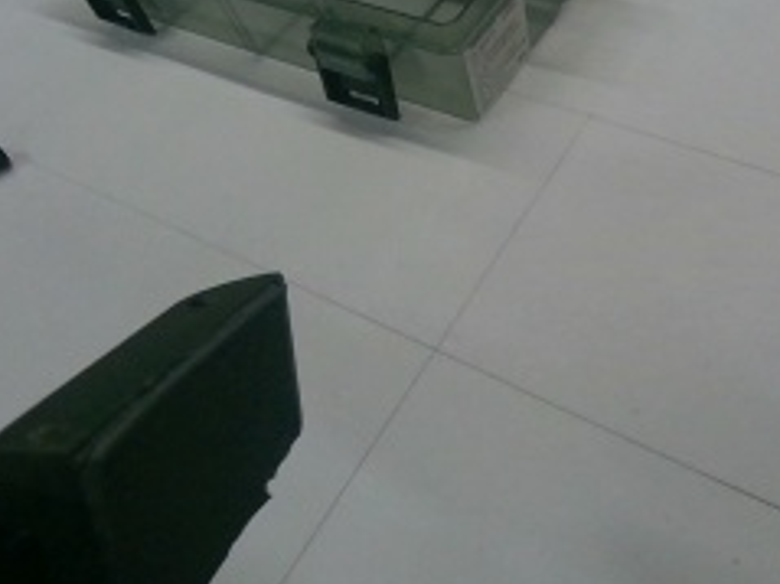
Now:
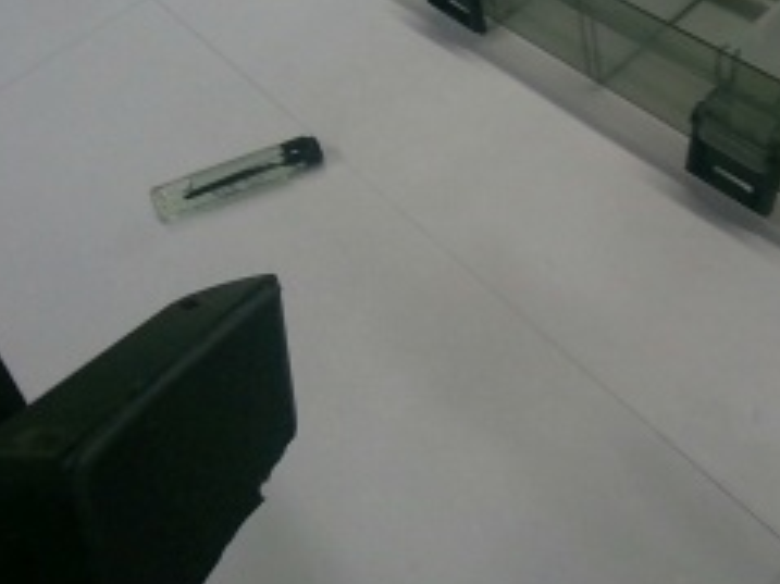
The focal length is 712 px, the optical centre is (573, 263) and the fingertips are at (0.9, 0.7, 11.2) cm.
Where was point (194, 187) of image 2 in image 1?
out of view
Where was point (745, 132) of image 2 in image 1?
[343, 49]
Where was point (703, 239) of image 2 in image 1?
[350, 150]
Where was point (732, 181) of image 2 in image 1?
[364, 99]
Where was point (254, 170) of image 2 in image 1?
out of view
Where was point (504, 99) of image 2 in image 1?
[176, 83]
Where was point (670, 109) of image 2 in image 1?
[303, 55]
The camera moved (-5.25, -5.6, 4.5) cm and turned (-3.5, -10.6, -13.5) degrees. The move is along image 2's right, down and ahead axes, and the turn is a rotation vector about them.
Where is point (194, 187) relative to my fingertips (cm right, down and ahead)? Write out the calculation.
Same point in image 1: out of view, so can't triangulate
Depth ≈ 21.6 cm
Right of the camera = (x - centre x) · depth / focal length = (194 - 573) · 21.6 / 712 = -11.5 cm
Down from the camera = (y - centre y) · depth / focal length = (187 - 263) · 21.6 / 712 = -2.3 cm
Offset = (right, down, depth) - fingertips = (-11.5, -2.3, 21.6) - (0.9, 0.7, 11.2) = (-12.4, -3.0, 10.4) cm
Between the fingers? no
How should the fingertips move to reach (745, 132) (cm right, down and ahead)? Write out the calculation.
Same point in image 1: (343, 49)
Lens distortion: small
Corrected for the turn = (343, 49) rotated by (3.5, 10.6, 13.5) degrees = (537, -23)
Parallax in x = 537 - 745 = -208 px
Pixels from centre = 537 - 573 = -36 px
Depth = (focal length · move right - pixels from centre · move ahead) / parallax = (712 · (-5.25) - (-36) · 4.5) / (-208) = (-3738 - (-162)) / (-208) = -3576 / (-208) = 17.2 cm
Right of the camera = (x - centre x) · depth / focal length = (745 - 573) · 17.2 / 712 = 4.2 cm
Down from the camera = (y - centre y) · depth / focal length = (132 - 263) · 17.2 / 712 = -3.2 cm
Offset = (right, down, depth) - fingertips = (4.2, -3.2, 17.2) - (0.9, 0.7, 11.2) = (3.3, -3.9, 6.0) cm
Between the fingers? no
